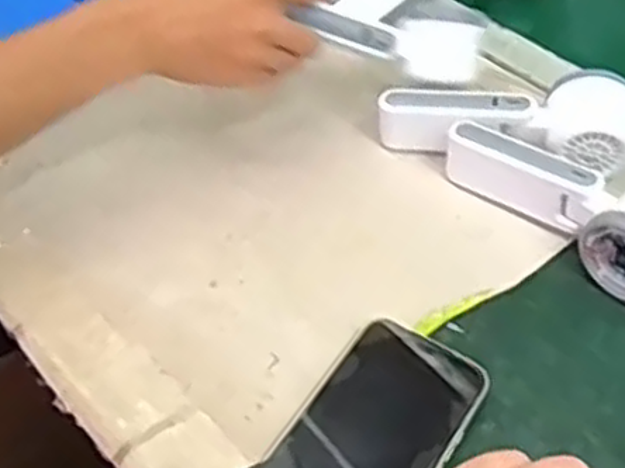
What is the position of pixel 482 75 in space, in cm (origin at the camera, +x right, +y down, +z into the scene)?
(13.1, -12.3, 70.9)

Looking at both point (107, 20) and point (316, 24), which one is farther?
point (316, 24)

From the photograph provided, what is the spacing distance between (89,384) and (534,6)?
0.532m

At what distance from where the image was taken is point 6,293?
0.565 m

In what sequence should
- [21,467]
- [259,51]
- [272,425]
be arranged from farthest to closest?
[21,467] > [259,51] > [272,425]

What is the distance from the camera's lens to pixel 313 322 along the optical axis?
544 mm

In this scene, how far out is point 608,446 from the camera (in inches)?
19.48

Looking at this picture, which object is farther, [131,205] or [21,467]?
[21,467]

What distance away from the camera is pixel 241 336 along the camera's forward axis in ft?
1.770

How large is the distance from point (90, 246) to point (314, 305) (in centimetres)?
15.5

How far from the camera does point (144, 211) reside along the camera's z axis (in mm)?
612

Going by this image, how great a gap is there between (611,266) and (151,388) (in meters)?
0.281

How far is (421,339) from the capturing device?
52.9cm

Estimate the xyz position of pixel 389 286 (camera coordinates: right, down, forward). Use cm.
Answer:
(4.7, 3.2, 56.4)

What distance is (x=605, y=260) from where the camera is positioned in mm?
557

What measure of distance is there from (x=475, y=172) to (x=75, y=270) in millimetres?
272

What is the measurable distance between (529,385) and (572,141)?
0.175m

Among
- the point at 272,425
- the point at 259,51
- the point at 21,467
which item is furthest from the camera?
the point at 21,467

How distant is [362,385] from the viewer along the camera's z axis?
503 mm

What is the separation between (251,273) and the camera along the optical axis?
568mm

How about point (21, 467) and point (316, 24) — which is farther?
point (21, 467)

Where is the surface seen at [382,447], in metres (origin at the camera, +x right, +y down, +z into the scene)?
(0.036, 0.110, 0.479)

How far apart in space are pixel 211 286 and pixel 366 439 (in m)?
0.143
